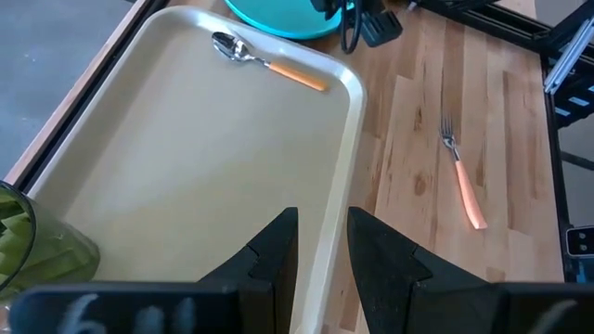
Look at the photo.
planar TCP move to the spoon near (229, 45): 0.118 m left / 0.077 m up
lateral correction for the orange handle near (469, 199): right
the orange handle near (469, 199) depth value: 0.467 m
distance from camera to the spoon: 0.458 m
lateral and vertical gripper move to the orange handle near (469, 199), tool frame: 0.255 m right / 0.147 m down
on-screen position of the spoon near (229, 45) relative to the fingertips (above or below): above
